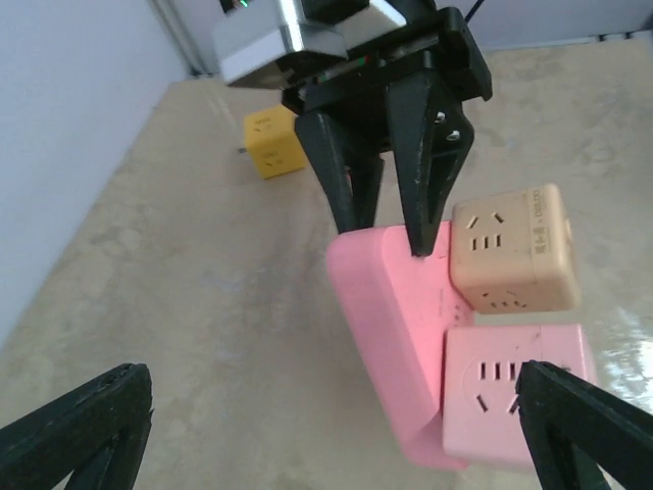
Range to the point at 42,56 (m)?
0.486 m
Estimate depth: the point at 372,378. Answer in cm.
19.6 cm
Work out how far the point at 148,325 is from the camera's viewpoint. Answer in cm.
42.3 cm
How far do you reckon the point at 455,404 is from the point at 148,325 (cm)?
34.8 cm
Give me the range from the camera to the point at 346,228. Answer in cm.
20.5 cm
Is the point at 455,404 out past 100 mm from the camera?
yes
